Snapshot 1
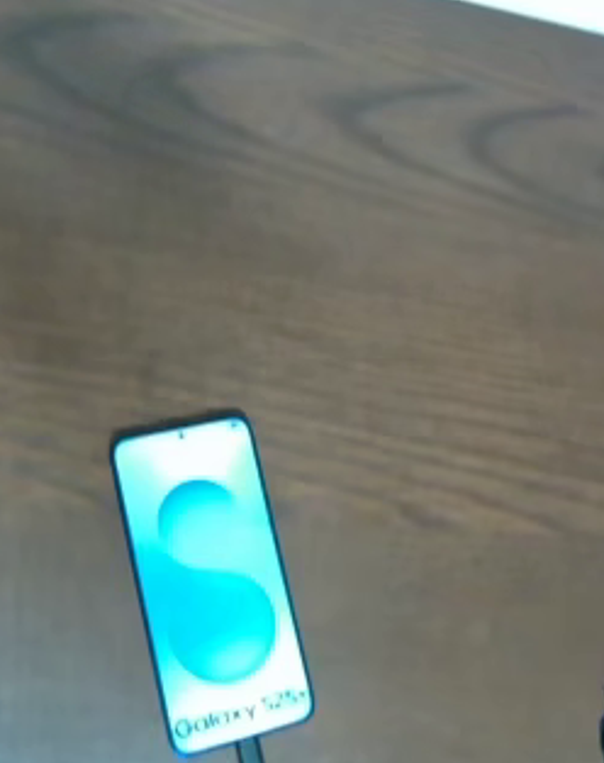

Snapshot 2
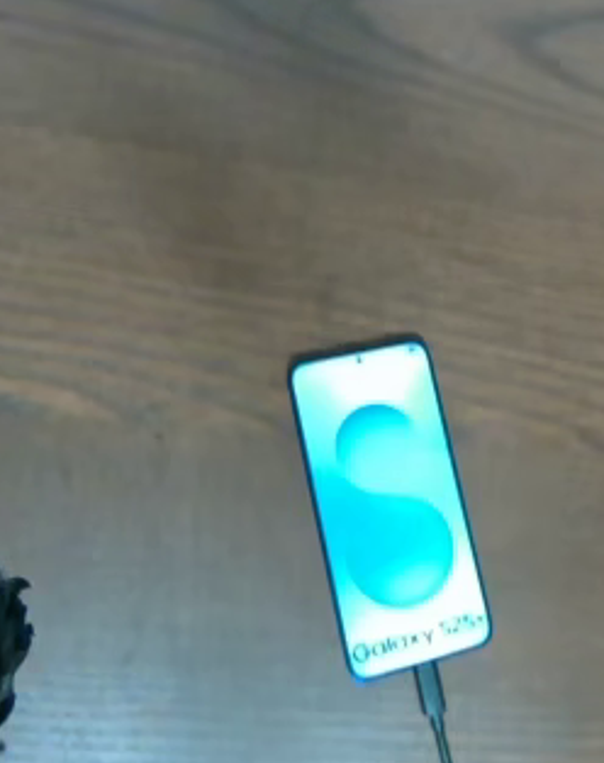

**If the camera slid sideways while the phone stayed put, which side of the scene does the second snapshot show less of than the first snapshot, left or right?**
right

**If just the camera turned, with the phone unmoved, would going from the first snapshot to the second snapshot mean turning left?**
yes

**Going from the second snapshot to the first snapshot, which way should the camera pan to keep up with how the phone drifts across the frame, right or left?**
left

